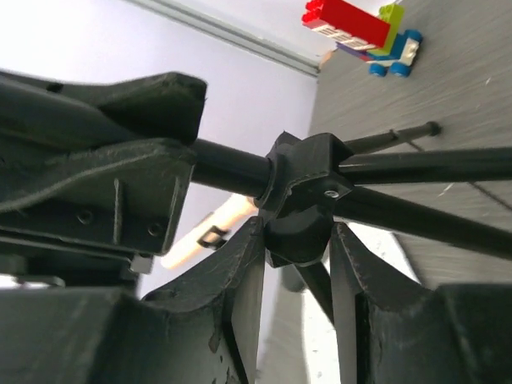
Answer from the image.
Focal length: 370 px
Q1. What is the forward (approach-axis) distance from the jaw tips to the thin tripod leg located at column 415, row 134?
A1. Roughly 25.6 centimeters.

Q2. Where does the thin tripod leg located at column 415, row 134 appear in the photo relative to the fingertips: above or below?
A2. Above.

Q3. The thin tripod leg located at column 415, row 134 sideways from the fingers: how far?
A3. 14.0 centimeters right.

